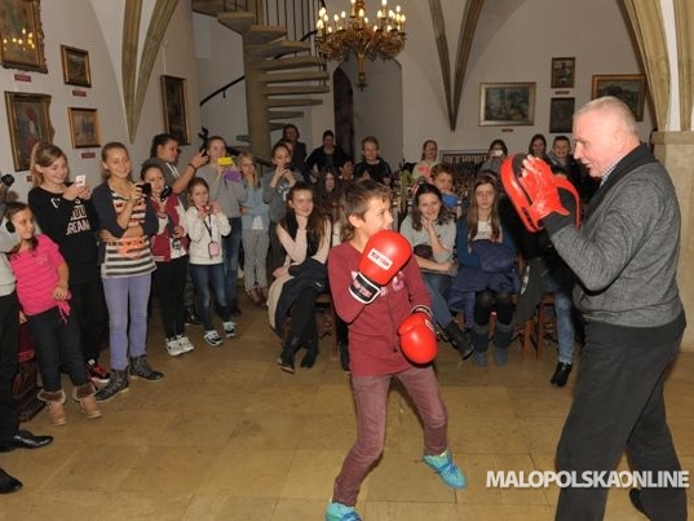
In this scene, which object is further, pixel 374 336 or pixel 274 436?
pixel 274 436

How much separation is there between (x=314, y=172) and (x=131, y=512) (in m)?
6.03

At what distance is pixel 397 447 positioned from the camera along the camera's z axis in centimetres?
345

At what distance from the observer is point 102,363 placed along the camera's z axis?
4933 mm

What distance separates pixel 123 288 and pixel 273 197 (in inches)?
91.1

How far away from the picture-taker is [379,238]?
7.92 feet

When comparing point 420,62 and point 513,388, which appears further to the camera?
point 420,62

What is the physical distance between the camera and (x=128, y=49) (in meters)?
6.44

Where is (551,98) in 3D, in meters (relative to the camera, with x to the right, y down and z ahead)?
(3.88, -3.07, 10.92)

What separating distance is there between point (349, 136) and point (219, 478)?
11894 millimetres

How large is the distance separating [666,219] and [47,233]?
12.0 feet

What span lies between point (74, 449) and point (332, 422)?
1598mm

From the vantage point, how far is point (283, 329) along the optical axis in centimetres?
487

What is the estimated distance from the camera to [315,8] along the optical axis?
12108 millimetres

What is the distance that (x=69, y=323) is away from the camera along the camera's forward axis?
3792 mm

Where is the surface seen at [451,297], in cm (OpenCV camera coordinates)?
(85, 30, 466)

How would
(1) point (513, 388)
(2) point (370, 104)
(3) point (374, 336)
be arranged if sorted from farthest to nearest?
(2) point (370, 104)
(1) point (513, 388)
(3) point (374, 336)

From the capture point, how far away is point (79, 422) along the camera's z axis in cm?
390

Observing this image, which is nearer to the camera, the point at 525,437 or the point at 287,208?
the point at 525,437

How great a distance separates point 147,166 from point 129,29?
88.0 inches

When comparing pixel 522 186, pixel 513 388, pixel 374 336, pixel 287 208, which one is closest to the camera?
pixel 522 186

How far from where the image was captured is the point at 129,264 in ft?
13.6

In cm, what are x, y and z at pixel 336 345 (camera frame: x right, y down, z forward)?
(-9, 73, 493)
